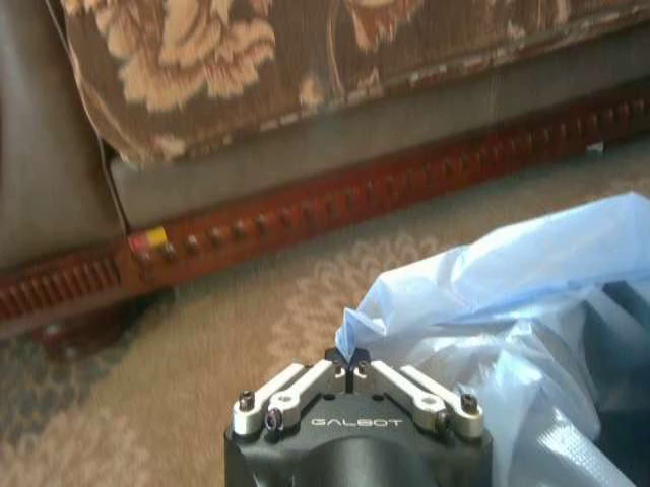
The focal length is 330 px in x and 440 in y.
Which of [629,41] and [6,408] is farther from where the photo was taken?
[629,41]

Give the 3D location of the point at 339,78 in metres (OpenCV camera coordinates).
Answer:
(0.013, -0.172, 0.451)

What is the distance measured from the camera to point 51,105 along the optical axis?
43.7 centimetres

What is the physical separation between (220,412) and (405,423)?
41.7 cm

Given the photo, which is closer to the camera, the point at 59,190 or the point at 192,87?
the point at 192,87

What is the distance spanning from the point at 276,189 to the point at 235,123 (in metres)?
0.142

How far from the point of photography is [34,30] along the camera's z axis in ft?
1.344

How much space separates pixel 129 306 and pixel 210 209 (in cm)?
27.8

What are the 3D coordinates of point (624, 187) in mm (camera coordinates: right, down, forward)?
(648, -98, 725)

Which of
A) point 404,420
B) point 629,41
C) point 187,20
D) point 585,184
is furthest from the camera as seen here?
point 585,184

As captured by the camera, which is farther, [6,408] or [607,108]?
[607,108]

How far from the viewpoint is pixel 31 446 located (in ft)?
1.568

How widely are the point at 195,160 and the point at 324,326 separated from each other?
291mm

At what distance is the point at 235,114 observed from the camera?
0.434 metres

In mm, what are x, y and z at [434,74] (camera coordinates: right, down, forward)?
(154, -192, 490)

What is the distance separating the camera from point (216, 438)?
0.447 metres

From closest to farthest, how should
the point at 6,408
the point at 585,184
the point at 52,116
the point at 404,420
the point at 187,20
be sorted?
the point at 404,420, the point at 187,20, the point at 52,116, the point at 6,408, the point at 585,184

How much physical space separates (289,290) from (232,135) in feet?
0.893

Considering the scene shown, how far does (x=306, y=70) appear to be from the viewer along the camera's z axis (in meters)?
0.434

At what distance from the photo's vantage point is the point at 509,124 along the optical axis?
0.648m

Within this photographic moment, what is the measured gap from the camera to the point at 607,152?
831 mm

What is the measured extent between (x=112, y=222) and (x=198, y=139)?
200 mm

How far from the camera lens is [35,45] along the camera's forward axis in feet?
1.359
